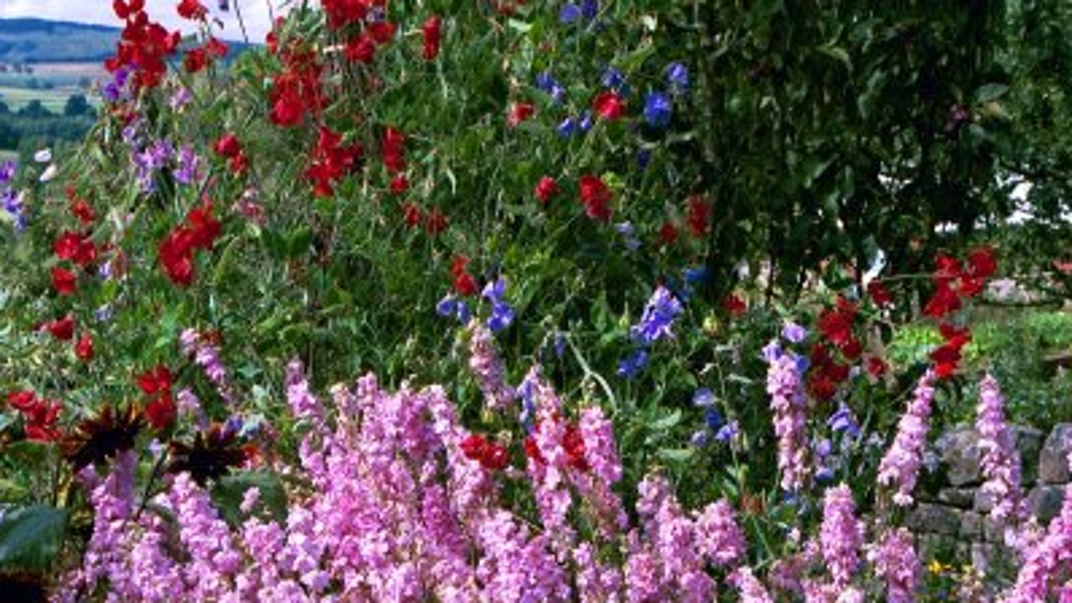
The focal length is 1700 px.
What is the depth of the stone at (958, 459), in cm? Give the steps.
Endpoints: (955, 428), (962, 486)
True size: about 18.9 cm
Apparent size = sqrt((962 - 955)^2 + (486 - 428)^2) = 58 px
Distance = focal length * true size / apparent size = 1700 * 18.9 / 58 = 554.0 cm
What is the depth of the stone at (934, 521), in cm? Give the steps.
Endpoints: (907, 517), (962, 521)
True size: about 17.6 cm
Apparent size = sqrt((962 - 907)^2 + (521 - 517)^2) = 55 px
Distance = focal length * true size / apparent size = 1700 * 17.6 / 55 = 544.0 cm
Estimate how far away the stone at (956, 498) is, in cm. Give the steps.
Endpoints: (935, 499), (973, 506)
True size: about 12.5 cm
Apparent size = sqrt((973 - 935)^2 + (506 - 499)^2) = 39 px
Distance = focal length * true size / apparent size = 1700 * 12.5 / 39 = 544.9 cm
